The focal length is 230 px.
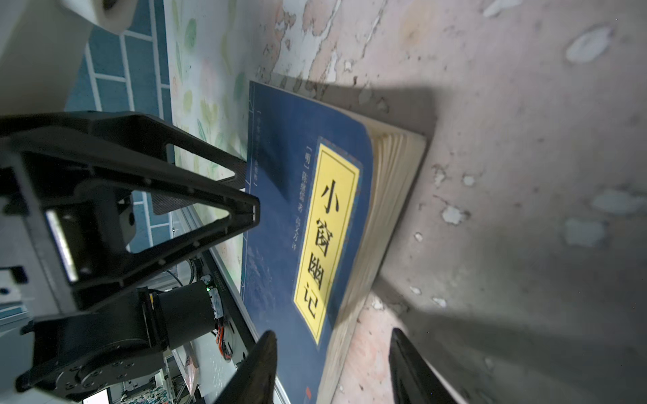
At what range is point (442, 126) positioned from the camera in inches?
3.04

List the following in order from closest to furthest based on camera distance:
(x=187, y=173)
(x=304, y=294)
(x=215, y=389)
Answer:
(x=187, y=173) < (x=304, y=294) < (x=215, y=389)

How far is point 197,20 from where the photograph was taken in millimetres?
228

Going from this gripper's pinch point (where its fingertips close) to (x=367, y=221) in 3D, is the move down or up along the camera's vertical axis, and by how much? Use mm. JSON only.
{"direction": "up", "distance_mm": 47}

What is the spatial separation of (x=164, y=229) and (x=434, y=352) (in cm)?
59.9

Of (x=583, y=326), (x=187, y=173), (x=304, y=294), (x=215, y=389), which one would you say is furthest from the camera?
(x=215, y=389)

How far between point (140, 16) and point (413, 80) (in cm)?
46.9

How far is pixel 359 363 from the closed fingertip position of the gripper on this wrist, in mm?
46

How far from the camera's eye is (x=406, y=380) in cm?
7.3

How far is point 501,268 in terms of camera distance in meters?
0.071

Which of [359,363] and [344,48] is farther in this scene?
[359,363]

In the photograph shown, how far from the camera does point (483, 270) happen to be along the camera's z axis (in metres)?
0.075

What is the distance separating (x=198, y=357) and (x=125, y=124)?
0.589m

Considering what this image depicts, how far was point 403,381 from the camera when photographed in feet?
0.245

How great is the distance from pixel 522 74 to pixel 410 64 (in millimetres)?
34

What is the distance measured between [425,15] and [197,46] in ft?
0.840

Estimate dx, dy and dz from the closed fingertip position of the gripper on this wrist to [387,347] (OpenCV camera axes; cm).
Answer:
(2.9, 1.1, 1.5)

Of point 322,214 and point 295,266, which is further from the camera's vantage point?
point 295,266

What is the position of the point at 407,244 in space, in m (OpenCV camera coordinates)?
(0.032, 0.013, 0.093)

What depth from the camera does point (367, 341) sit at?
0.119 meters

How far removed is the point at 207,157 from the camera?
0.492 ft

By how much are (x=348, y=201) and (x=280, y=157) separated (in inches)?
2.16

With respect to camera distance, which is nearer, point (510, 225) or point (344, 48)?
point (510, 225)

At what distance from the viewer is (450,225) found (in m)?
0.080

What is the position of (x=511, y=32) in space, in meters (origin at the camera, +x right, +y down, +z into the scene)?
(0.049, -0.045, 0.062)

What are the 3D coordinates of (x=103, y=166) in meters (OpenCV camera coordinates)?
(-0.069, -0.013, 0.070)

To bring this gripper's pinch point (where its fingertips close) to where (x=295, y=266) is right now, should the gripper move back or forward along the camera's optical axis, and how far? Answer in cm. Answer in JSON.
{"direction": "forward", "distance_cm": 2.8}
